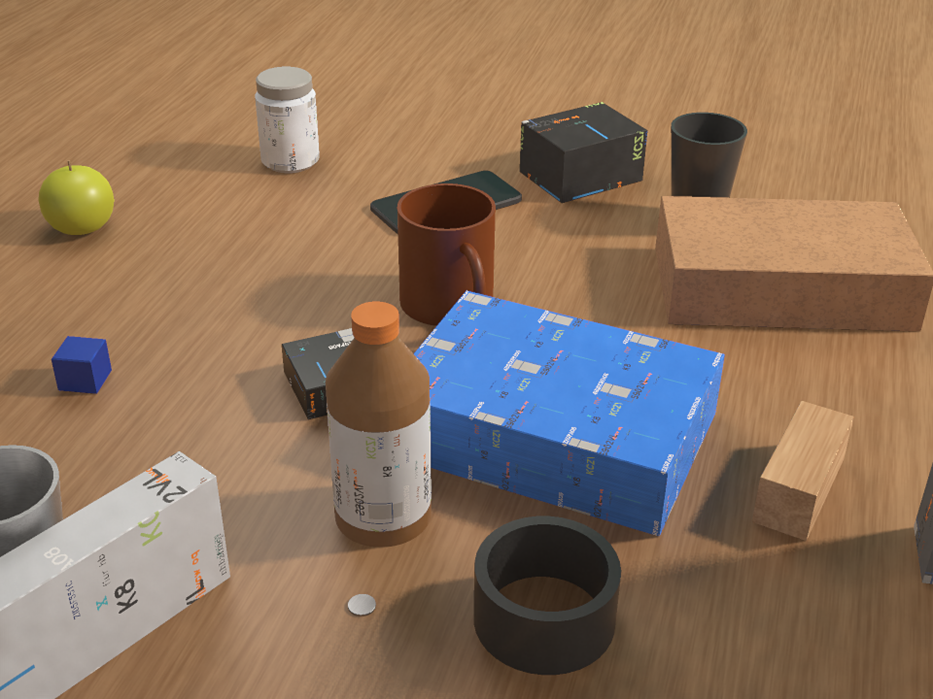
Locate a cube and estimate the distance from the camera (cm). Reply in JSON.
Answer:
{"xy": [82, 364], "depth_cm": 97.3}

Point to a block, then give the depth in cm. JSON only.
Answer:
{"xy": [802, 470], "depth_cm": 85.6}

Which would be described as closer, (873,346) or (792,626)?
(792,626)

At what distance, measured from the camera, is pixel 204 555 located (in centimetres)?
79.6

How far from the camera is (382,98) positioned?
1.47 meters

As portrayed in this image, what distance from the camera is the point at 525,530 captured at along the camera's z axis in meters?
0.80

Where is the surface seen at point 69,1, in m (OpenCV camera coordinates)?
(-0.557, -0.489, 1.731)

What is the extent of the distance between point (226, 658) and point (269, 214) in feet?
1.88

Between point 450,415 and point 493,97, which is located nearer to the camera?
point 450,415

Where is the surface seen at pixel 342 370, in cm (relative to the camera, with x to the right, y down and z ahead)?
(-7.9, 1.3, 79.1)

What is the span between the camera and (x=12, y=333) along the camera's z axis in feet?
3.47

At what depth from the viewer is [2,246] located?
1.18 m

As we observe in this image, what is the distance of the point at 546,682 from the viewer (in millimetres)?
756

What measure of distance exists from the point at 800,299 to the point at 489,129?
1.566 ft

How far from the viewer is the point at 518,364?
927 millimetres

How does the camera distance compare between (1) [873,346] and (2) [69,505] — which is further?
(1) [873,346]

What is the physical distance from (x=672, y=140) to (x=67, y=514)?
0.65 meters

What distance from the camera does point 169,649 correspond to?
0.78m

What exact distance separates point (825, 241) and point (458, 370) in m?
0.38
